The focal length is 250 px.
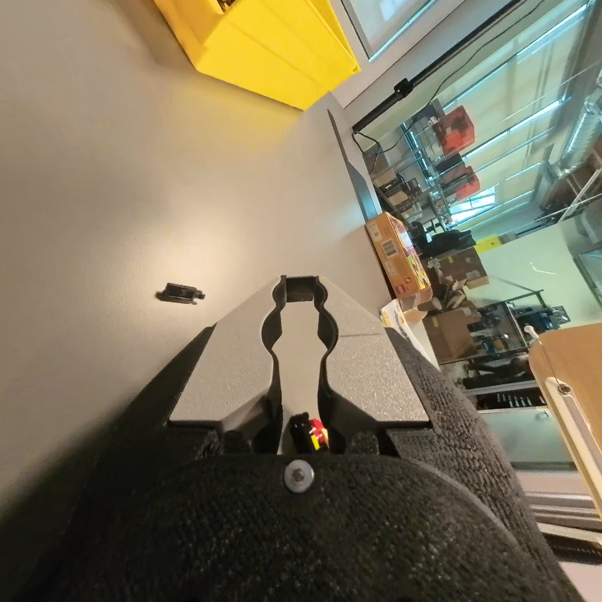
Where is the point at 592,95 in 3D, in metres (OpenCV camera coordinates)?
(3.615, -2.542, 3.129)

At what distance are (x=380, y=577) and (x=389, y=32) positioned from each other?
3.841 meters

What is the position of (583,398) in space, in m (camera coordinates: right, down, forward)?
(0.361, 0.125, 0.323)

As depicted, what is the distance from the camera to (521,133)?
14.554 ft

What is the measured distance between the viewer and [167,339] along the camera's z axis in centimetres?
13.1

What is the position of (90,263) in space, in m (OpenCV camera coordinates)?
(-0.096, -0.017, 0.116)

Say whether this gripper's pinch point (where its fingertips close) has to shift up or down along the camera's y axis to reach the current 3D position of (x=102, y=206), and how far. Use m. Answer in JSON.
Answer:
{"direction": "up", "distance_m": 0.034}

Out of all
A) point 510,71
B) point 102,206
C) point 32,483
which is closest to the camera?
point 32,483

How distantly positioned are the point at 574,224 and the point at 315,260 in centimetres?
729.1

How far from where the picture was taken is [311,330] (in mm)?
233

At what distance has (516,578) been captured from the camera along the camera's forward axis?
38mm

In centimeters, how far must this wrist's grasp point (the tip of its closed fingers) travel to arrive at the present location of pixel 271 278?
6.5

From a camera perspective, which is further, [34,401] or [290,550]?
[34,401]

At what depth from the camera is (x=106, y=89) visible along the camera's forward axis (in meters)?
0.153

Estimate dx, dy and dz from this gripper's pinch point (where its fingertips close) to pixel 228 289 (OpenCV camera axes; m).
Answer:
(-0.049, 0.005, 0.020)

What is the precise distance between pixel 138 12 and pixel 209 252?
0.685ft

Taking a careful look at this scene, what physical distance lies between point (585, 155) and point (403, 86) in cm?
572.5

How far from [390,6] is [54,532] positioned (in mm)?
3754

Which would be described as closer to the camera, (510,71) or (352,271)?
(352,271)

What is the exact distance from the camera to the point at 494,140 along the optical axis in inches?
174.29

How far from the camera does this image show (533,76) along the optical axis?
3.431 metres

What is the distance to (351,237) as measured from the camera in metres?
0.411

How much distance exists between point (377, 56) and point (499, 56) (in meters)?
1.670

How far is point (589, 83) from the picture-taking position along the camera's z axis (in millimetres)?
3558

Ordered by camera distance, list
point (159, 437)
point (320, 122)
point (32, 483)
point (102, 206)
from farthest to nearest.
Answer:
point (320, 122) > point (102, 206) > point (32, 483) > point (159, 437)

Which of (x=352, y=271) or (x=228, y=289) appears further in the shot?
(x=352, y=271)

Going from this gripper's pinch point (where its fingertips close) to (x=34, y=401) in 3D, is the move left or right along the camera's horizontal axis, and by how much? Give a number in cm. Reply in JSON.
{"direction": "left", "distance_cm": 9.3}
